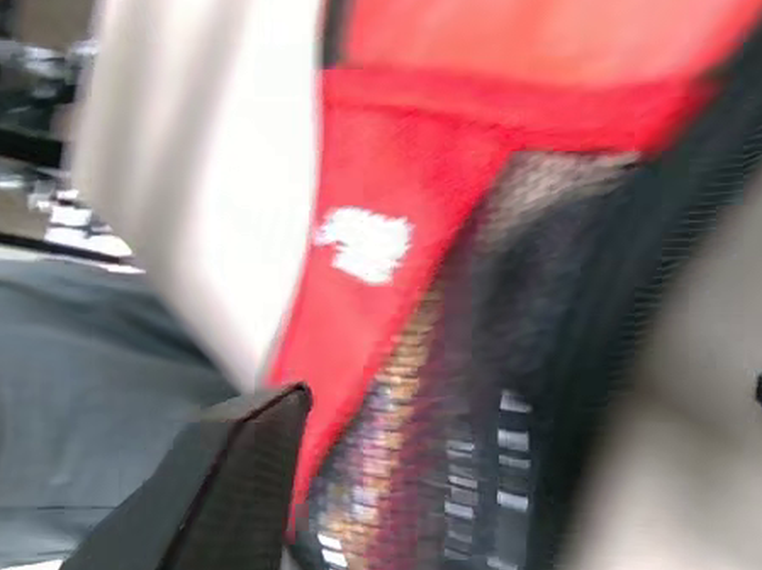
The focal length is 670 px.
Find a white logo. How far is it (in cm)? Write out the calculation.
Location: (372, 243)
Edges: (346, 272), (376, 213)
Apparent size = √((376 - 346)² + (272 - 213)²) = 66 px
Physical size ≈ 1.7 cm
Distance from the camera = focal length × physical size / apparent size = 670 × 1.7 / 66 = 17.3 cm
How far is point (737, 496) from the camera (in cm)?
10.6
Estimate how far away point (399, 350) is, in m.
0.15
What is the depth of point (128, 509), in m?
0.07
